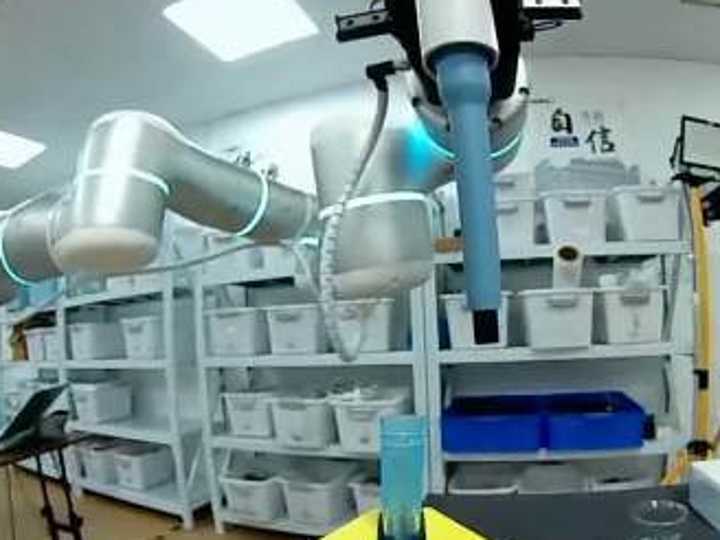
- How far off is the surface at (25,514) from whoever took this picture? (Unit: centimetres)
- About 212.7 cm from the camera.
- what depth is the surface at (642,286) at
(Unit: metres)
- Approximately 1.543 m.
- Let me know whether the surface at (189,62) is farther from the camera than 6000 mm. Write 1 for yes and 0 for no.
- 0
